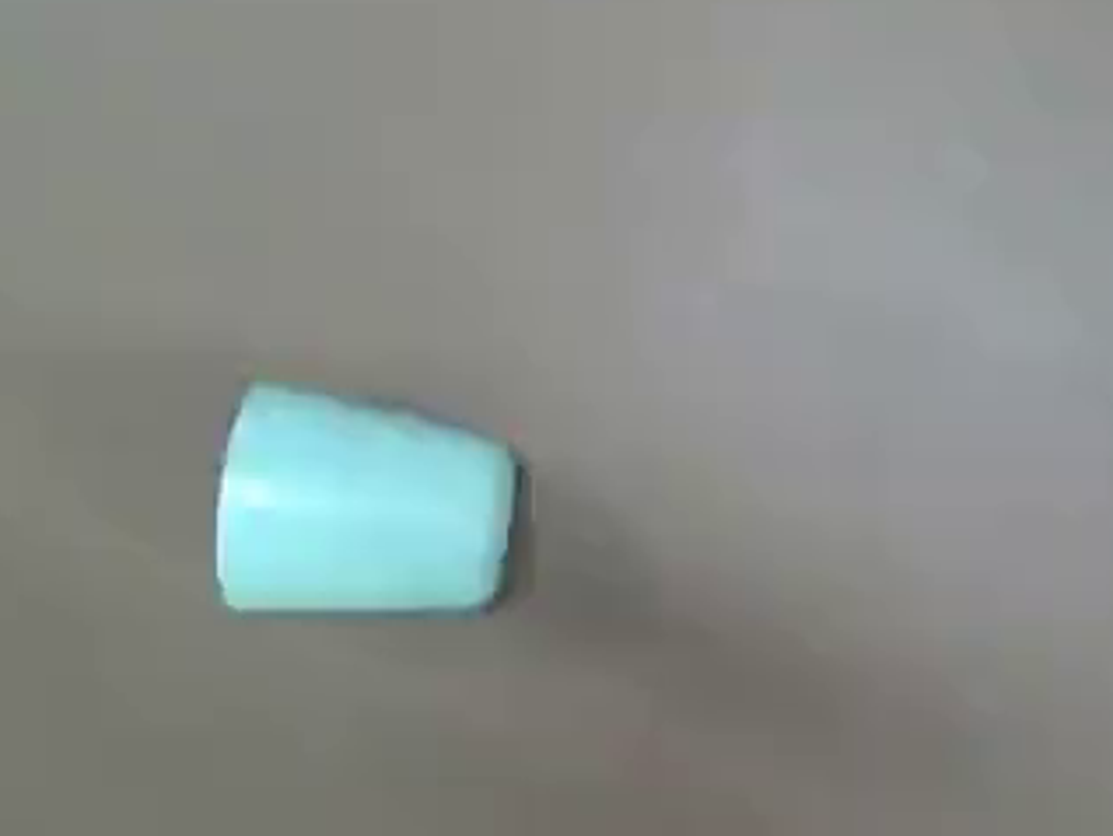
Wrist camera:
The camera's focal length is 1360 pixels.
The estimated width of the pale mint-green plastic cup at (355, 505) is 9.0 centimeters.
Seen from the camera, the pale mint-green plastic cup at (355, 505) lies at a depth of 42.6 centimeters.
